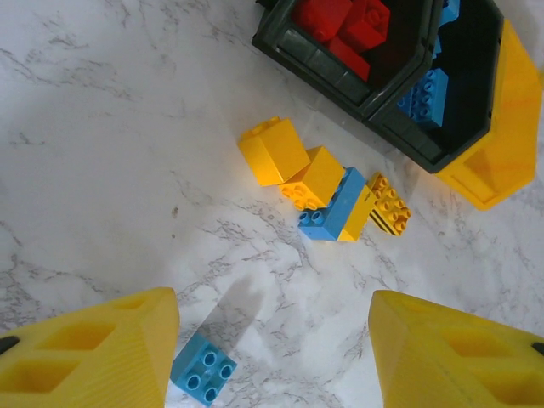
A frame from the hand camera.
Query: What left-right shift would put the TCP in line with the small blue brick @ (204, 370)?
A) 2 inches left
B) 2 inches right
Result: A
Query: Is the striped yellow brick @ (388, 204) less than 20 inches from the gripper's fingertips?
A) No
B) Yes
Result: B
Query: how far is the small blue brick @ (204, 370) off the gripper line vertically in the hand cam
A) 5 inches up
B) 5 inches down
Result: B
